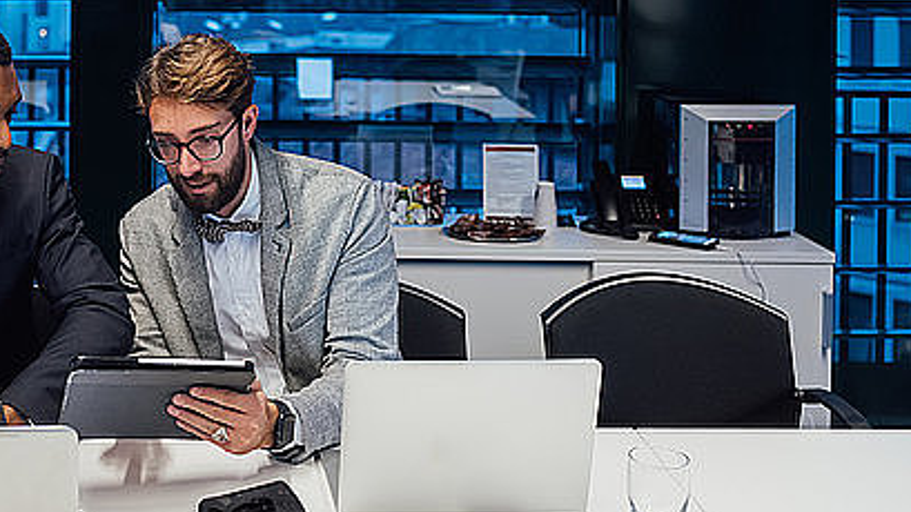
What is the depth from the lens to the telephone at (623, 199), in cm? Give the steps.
Edge pixels: (592, 198), (670, 217)
True size across the view: about 25.5 cm
Apparent size = sqrt((670 - 592)^2 + (217 - 198)^2) = 80 px
Focal length: about 1380 px
Distance from the camera = focal length * true size / apparent size = 1380 * 25.5 / 80 = 439.9 cm
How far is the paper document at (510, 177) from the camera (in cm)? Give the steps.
Edge pixels: (510, 144), (510, 219)
True size across the view: about 23.6 cm
Apparent size = 219 - 144 = 75 px
Distance from the camera = focal length * true size / apparent size = 1380 * 23.6 / 75 = 434.2 cm
